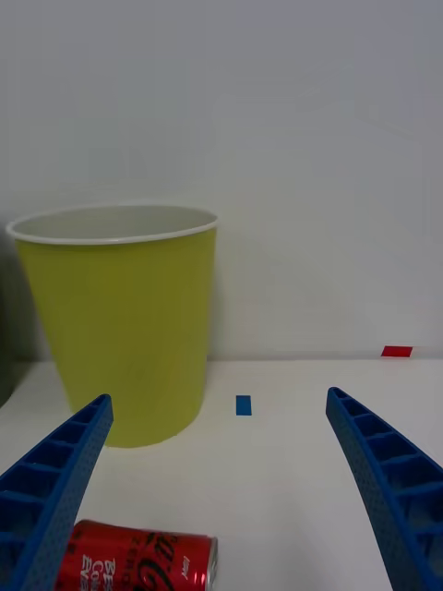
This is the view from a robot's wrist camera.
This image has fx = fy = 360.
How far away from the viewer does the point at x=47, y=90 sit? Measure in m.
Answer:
0.406 m
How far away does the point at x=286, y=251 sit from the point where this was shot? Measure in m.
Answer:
0.493 m
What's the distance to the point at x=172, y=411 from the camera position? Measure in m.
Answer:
0.389 m
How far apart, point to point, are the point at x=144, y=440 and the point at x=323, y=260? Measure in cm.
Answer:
32.3 cm
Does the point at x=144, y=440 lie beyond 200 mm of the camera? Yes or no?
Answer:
Yes
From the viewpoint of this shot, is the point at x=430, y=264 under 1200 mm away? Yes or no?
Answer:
Yes
